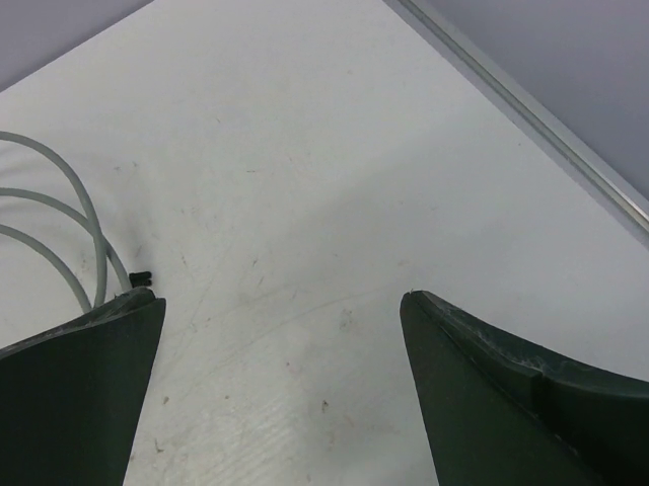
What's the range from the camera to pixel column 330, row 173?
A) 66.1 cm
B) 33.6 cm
B) 33.6 cm

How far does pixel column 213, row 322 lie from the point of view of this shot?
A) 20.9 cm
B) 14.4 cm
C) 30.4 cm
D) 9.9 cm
C) 30.4 cm

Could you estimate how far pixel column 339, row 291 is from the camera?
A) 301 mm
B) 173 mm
A) 301 mm

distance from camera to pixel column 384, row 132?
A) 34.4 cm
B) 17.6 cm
A) 34.4 cm

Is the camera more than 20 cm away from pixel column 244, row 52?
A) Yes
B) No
A) Yes

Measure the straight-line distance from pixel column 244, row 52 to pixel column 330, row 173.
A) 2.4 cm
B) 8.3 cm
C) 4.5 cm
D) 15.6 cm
D) 15.6 cm

